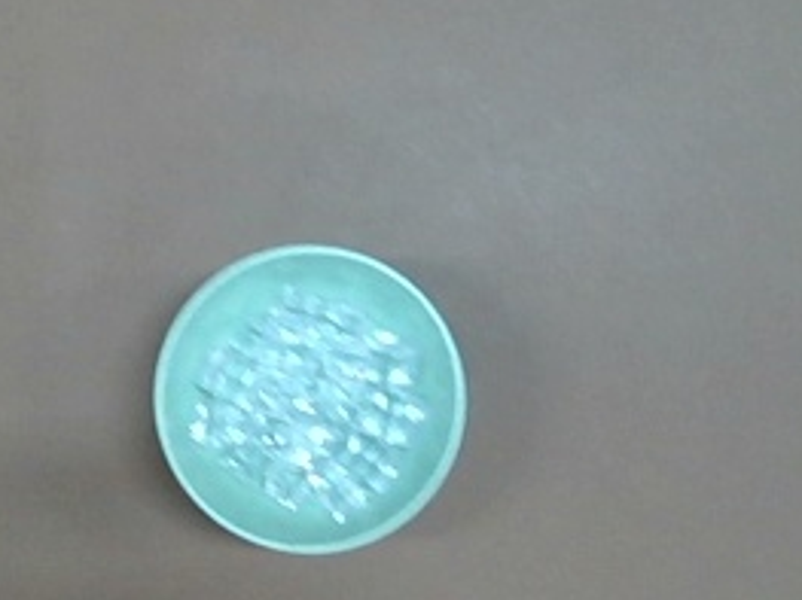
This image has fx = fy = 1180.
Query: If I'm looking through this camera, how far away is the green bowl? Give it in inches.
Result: 21.5
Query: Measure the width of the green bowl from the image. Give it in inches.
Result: 5.4
